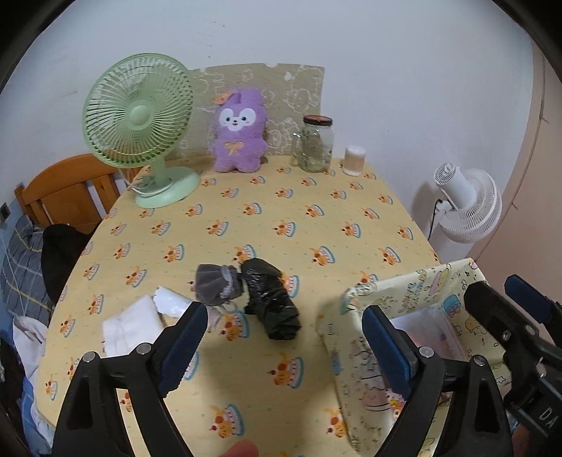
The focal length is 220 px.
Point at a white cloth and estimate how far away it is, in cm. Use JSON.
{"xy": [139, 324], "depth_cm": 20.3}
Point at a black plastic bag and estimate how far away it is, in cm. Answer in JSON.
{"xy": [270, 302], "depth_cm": 23.6}
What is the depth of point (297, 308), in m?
0.261
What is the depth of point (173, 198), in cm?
41.9
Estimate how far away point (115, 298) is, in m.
0.245
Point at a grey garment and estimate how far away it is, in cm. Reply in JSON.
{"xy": [219, 284], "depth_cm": 24.0}
